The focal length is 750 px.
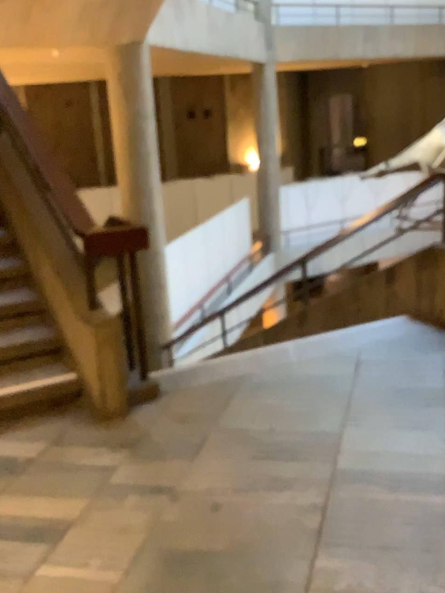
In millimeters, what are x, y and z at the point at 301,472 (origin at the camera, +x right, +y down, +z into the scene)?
(322, 718, 3064)

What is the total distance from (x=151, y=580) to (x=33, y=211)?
2381mm

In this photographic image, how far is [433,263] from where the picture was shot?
15.8 feet

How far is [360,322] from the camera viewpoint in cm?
496

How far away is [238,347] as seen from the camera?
187 inches

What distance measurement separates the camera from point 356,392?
12.7 feet

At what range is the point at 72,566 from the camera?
2.55 metres

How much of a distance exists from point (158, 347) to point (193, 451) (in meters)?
0.88

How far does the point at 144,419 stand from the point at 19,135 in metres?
1.75

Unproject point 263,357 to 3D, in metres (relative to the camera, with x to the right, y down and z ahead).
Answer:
(0.24, 0.37, 4.52)

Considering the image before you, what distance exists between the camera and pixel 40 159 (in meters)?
4.15

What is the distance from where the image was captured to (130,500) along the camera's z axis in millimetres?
2946

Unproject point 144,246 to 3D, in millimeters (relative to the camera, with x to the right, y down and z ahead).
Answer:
(-384, -248, 3737)

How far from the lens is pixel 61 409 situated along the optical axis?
388 cm

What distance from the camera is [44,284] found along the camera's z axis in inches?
153

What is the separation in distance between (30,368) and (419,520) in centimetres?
227
